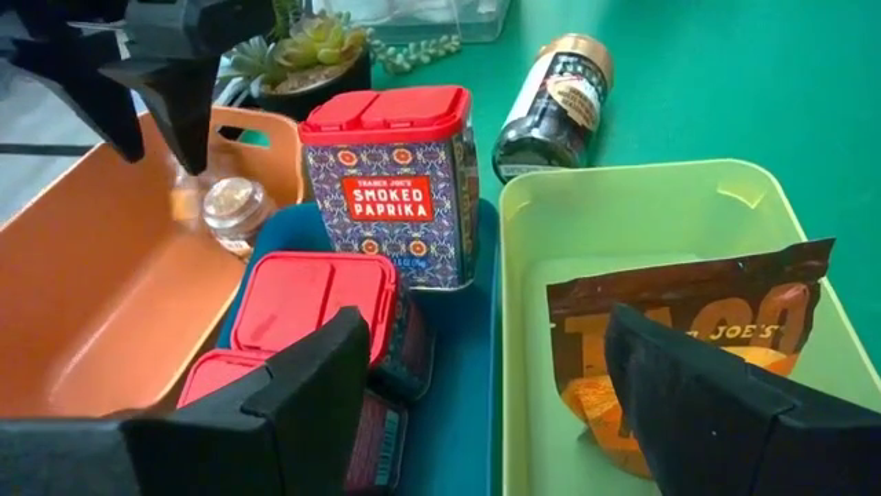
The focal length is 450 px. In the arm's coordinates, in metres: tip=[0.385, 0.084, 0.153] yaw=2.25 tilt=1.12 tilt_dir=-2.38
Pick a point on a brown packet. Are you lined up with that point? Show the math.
Brown packet: at (738, 301)
Going straight down, the gripper lands at: (505, 432)
Offset right in the picture ≈ 0.072 m
Offset up in the picture ≈ 0.016 m
Picture right, in the arm's axes = (cos(yaw), sin(yaw)) = (cos(2.25), sin(2.25)) = (-0.628, 0.778)
Picture up, in the arm's axes = (-sin(yaw), cos(yaw)) = (-0.778, -0.628)
Move = offset right · picture right + offset up · picture up = 0.072 · (-0.628, 0.778) + 0.016 · (-0.778, -0.628) = (-0.058, 0.046) m
Goal = tip + move = (0.385, 0.084) + (-0.058, 0.046) = (0.327, 0.130) m
Length of the move = √((-0.058)² + 0.046²) = 0.074 m
Lined up (within 0.02 m)? 0.074 ≥ 0.02, so no
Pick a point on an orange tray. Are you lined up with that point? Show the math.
Orange tray: at (120, 283)
Going straight down, the gripper lands at: (505, 432)
Offset right in the picture ≈ -0.256 m
Offset up in the picture ≈ 0.133 m
Picture right, in the arm's axes = (cos(yaw), sin(yaw)) = (cos(2.25), sin(2.25)) = (-0.628, 0.778)
Picture up, in the arm's axes = (-sin(yaw), cos(yaw)) = (-0.778, -0.628)
Move = offset right · picture right + offset up · picture up = -0.256 · (-0.628, 0.778) + 0.133 · (-0.778, -0.628) = (0.057, -0.283) m
Goal = tip + move = (0.385, 0.084) + (0.057, -0.283) = (0.442, -0.199) m
Length of the move = √(0.057² + (-0.283)²) = 0.289 m
Lined up (within 0.02 m)? 0.289 ≥ 0.02, so no
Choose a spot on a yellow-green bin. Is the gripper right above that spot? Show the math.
Yellow-green bin: at (595, 221)
Going straight down, the gripper lands at: (505, 432)
Offset right in the picture ≈ 0.059 m
Offset up in the picture ≈ 0.123 m
Picture right, in the arm's axes = (cos(yaw), sin(yaw)) = (cos(2.25), sin(2.25)) = (-0.628, 0.778)
Picture up, in the arm's axes = (-sin(yaw), cos(yaw)) = (-0.778, -0.628)
Move = offset right · picture right + offset up · picture up = 0.059 · (-0.628, 0.778) + 0.123 · (-0.778, -0.628) = (-0.133, -0.031) m
Goal = tip + move = (0.385, 0.084) + (-0.133, -0.031) = (0.252, 0.053) m
Length of the move = √((-0.133)² + (-0.031)²) = 0.137 m
Lined up (within 0.02 m)? 0.137 ≥ 0.02, so no
